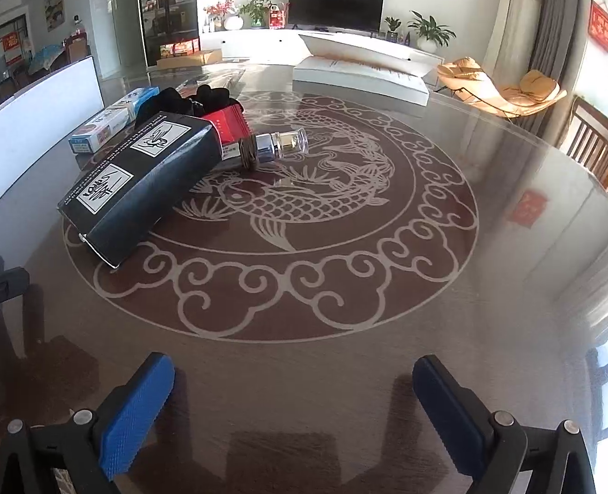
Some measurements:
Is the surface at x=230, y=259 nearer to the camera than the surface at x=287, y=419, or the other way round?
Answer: surface at x=287, y=419
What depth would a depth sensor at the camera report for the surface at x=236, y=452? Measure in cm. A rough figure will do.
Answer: 8
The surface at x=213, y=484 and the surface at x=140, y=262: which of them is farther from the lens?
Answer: surface at x=140, y=262
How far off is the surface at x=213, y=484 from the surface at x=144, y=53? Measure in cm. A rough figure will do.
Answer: 384
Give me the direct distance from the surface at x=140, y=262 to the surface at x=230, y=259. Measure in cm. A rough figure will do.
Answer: 5
